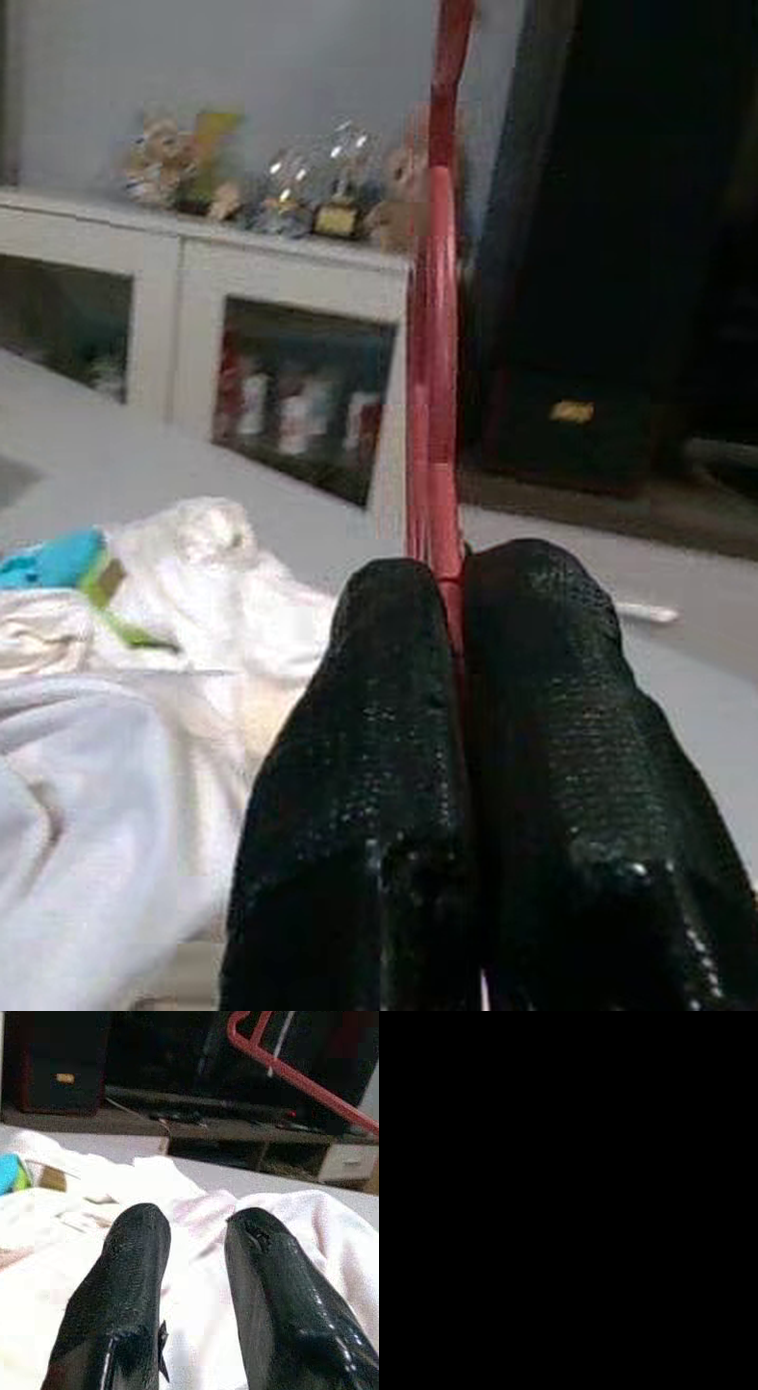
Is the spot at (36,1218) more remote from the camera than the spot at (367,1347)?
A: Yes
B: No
A

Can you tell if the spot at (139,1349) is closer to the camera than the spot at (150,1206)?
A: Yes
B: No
A

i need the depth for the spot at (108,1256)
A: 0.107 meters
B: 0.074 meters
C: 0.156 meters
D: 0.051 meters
B

